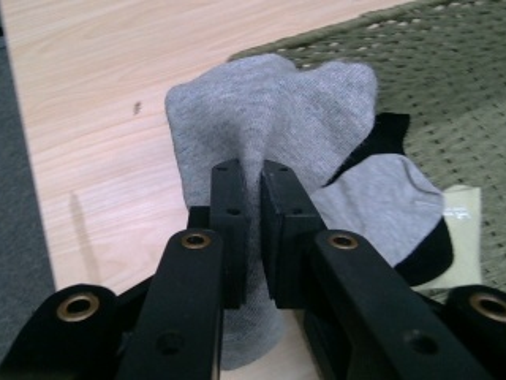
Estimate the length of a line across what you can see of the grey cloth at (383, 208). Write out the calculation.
Real span ~ 7.5 cm
Edges: (346, 171), (419, 243)
Span in the image = sqrt((419 - 346)**2 + (243 - 171)**2) = 103 px
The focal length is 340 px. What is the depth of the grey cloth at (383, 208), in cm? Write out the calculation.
Distance from the camera = focal length * real span / span in the image = 340 * 7.5 / 103 = 24.8 cm
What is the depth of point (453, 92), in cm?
33.6
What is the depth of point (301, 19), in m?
0.378
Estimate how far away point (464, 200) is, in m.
0.283
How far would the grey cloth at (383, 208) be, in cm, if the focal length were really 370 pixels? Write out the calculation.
Distance from the camera = focal length * real span / span in the image = 370 * 7.5 / 103 = 26.9 cm
